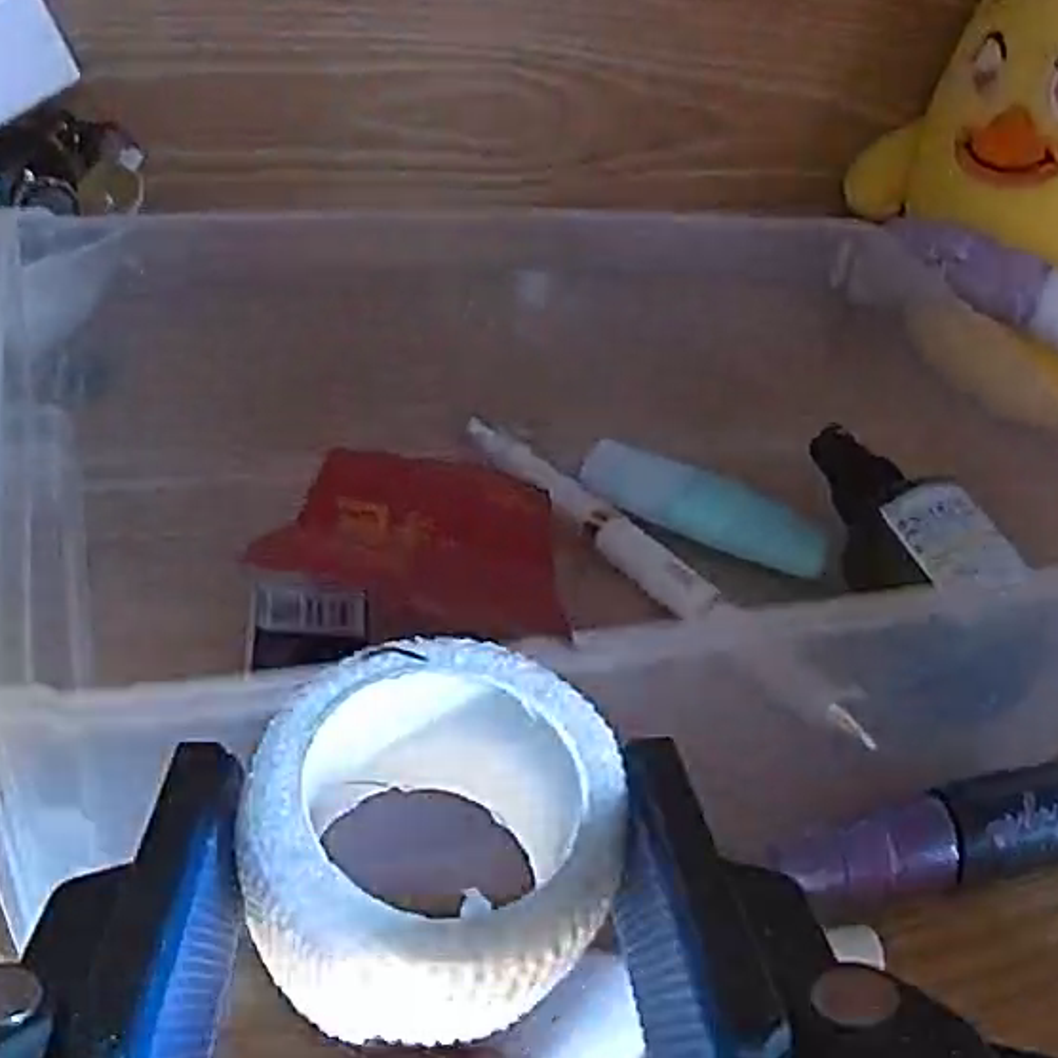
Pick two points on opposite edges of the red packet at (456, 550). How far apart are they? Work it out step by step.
True size ~ 5.6 cm
Endpoints: (282, 528), (552, 562)
Size in pixels = sqrt((552 - 282)**2 + (562 - 528)**2) = 272 px
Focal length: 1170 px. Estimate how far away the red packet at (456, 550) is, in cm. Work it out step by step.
Depth = focal length * true size / size in pixels = 1170 * 5.6 / 272 = 24.1 cm
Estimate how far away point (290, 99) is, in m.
0.392
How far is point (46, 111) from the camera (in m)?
0.348
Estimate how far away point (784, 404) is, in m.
0.367
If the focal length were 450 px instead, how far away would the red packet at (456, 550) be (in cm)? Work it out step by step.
Depth = focal length * true size / size in pixels = 450 * 5.6 / 272 = 9.3 cm
